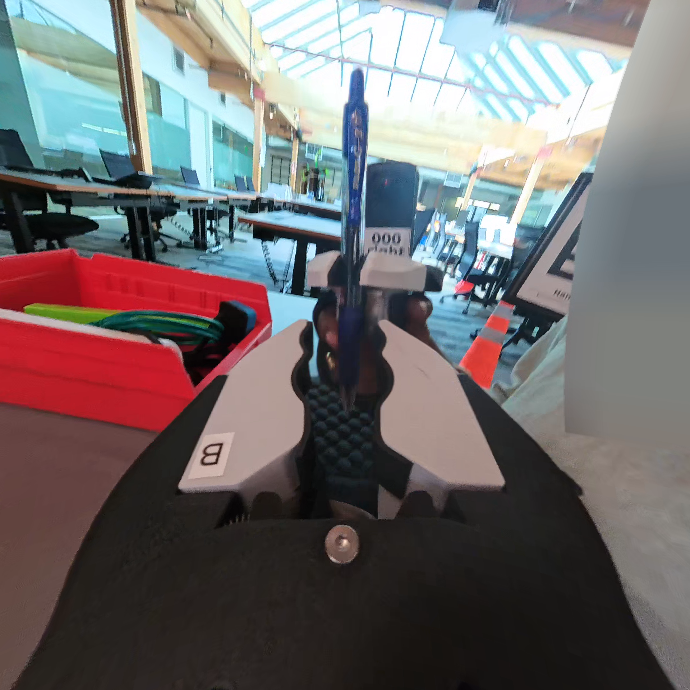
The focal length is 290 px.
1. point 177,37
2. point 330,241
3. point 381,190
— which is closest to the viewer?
point 381,190

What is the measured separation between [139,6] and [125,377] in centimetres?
690.7

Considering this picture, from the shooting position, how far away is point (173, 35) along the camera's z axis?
15.554ft

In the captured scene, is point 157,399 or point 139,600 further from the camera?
point 157,399

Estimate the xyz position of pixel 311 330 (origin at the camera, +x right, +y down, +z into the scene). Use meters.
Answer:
(-0.014, -0.006, 0.123)

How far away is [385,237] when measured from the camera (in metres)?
0.243

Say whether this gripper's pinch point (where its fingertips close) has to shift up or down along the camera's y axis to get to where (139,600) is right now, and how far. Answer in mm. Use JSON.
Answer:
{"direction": "down", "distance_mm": 48}

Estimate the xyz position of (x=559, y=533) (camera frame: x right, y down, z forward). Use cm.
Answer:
(4.0, 3.5, 5.4)

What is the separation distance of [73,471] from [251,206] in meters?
5.417

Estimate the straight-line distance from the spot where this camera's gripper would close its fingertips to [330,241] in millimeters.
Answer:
1729

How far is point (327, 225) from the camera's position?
6.873 feet

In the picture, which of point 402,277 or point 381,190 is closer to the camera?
point 402,277

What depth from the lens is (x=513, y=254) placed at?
2.861m

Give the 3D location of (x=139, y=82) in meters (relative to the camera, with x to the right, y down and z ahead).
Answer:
(-2.462, -3.156, 3.476)

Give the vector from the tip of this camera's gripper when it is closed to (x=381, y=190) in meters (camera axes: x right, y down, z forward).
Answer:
(0.030, -0.113, 0.086)

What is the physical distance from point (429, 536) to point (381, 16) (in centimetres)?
619.7

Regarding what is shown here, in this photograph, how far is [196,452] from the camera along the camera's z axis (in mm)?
69

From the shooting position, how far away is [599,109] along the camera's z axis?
168.24 inches

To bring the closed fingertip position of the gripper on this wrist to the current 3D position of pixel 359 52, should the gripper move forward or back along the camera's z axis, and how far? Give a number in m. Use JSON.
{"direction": "forward", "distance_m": 4.678}

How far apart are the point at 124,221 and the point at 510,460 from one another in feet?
19.697

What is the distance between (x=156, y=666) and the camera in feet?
0.123

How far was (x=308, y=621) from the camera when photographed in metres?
0.041

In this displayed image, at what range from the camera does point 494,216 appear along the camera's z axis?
4.968 m

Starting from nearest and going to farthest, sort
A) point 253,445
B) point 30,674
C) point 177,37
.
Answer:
point 30,674 → point 253,445 → point 177,37

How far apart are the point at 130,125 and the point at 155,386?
16.318 feet

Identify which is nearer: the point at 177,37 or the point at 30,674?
the point at 30,674

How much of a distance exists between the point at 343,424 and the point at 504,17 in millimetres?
4051
